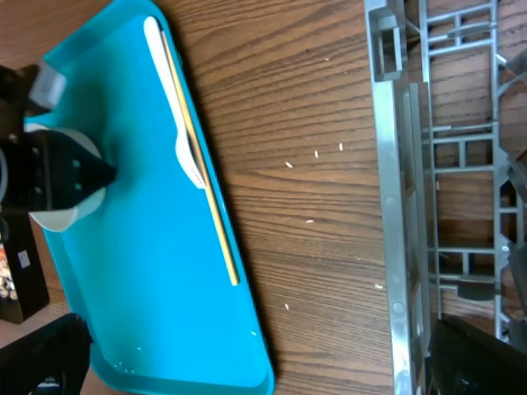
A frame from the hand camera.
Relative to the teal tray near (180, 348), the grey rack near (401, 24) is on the right in the image.
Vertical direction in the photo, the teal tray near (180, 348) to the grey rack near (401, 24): up.
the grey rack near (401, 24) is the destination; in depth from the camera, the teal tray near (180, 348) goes closer
